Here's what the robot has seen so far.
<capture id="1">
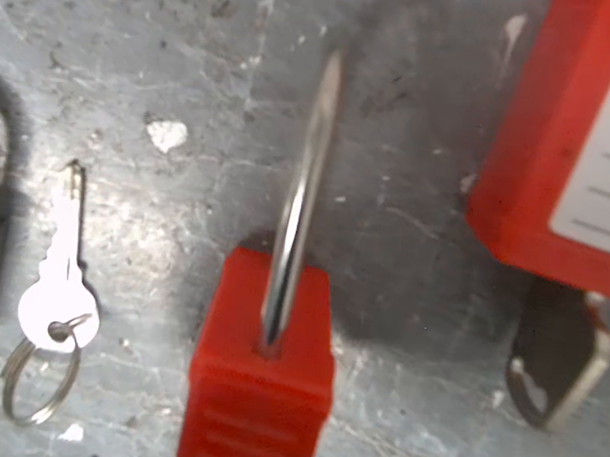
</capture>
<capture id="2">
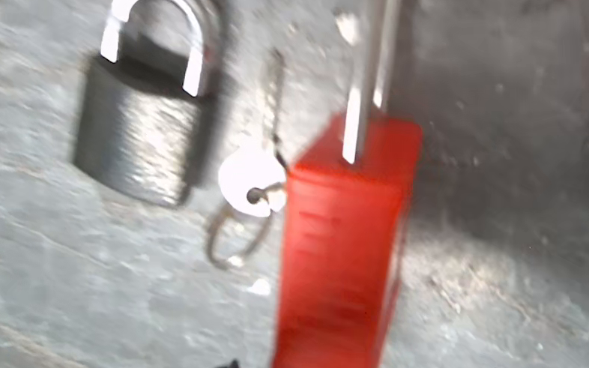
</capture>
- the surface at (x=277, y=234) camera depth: 13.9 cm
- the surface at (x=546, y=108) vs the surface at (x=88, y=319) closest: the surface at (x=546, y=108)
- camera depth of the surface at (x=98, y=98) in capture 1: 10.7 cm
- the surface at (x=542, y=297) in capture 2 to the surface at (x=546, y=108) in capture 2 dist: 4.5 cm
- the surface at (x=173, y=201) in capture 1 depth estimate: 11.4 cm
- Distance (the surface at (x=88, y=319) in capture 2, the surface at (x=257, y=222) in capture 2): 6.7 cm
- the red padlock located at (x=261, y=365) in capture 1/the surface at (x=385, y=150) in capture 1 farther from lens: the surface at (x=385, y=150) in capture 1
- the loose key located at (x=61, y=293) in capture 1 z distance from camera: 12.1 cm
